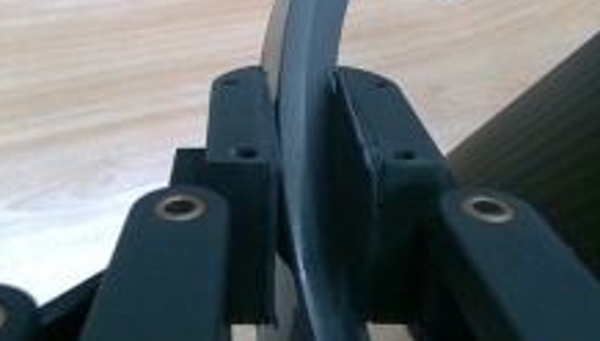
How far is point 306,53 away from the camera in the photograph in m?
0.104

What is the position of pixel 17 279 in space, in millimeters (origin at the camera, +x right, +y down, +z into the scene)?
(-164, 63, 340)

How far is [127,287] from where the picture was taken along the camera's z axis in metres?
0.062

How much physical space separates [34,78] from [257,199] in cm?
36.0

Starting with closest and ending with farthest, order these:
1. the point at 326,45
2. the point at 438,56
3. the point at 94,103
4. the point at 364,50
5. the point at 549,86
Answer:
1. the point at 326,45
2. the point at 549,86
3. the point at 94,103
4. the point at 364,50
5. the point at 438,56

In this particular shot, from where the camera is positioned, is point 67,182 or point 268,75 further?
point 67,182

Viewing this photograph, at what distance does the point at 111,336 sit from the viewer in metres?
0.056

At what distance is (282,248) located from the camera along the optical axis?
0.302ft

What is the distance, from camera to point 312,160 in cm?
9.6

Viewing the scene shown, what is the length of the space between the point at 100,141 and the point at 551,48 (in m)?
0.465

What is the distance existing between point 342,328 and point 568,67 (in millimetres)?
281

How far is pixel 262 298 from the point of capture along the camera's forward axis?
3.43 inches

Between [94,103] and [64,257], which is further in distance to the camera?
[94,103]

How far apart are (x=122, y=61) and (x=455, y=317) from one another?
38.6cm

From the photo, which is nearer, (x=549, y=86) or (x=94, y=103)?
(x=549, y=86)

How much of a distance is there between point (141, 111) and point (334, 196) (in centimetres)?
33.9

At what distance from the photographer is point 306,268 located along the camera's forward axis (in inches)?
3.49

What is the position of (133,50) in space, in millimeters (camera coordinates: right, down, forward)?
(-122, -88, 428)

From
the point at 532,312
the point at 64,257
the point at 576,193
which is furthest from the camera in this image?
the point at 64,257

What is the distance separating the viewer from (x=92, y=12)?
16.78 inches

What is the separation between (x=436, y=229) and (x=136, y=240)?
3.7cm

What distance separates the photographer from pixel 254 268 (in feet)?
0.281

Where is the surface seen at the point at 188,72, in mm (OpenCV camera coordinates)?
(-83, -73, 438)
